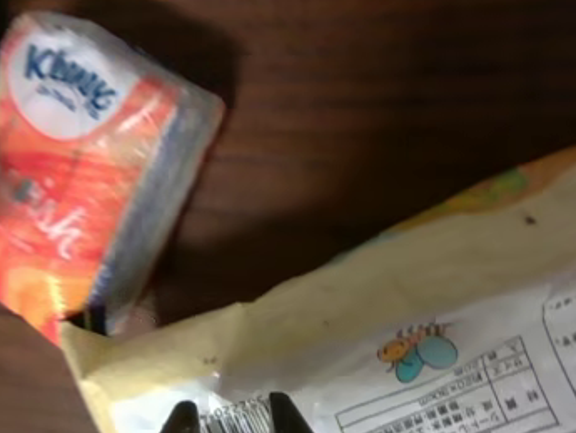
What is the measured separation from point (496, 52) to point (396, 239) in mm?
51

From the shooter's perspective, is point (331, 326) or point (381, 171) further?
point (381, 171)

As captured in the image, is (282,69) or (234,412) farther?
(282,69)

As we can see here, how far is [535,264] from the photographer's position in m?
0.108

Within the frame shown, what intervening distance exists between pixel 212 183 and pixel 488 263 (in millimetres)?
73

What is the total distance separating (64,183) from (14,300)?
33mm

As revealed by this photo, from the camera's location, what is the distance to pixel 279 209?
0.145m

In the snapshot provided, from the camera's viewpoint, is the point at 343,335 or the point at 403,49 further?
the point at 403,49

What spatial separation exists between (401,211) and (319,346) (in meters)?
0.046

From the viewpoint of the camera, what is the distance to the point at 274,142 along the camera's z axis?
0.144 meters

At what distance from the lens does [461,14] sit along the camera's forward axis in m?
0.134

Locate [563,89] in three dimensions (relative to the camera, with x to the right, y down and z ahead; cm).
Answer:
(6.1, -2.8, 13.2)

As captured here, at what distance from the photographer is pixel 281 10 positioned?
0.141 m

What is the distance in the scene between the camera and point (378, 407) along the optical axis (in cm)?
10.7

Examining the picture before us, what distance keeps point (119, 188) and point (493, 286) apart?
8.0cm

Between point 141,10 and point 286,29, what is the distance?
41 millimetres

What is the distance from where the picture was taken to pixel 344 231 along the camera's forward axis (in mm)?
143

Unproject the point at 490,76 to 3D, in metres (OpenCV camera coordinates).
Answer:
(0.046, -0.032, 0.134)

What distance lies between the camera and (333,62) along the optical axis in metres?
0.140

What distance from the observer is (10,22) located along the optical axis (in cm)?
15.5

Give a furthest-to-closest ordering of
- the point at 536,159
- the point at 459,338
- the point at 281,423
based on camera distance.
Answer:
the point at 536,159
the point at 459,338
the point at 281,423

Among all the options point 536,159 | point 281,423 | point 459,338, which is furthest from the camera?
point 536,159

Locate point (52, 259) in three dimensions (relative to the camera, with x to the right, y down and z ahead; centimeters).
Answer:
(-5.6, 1.0, 12.2)
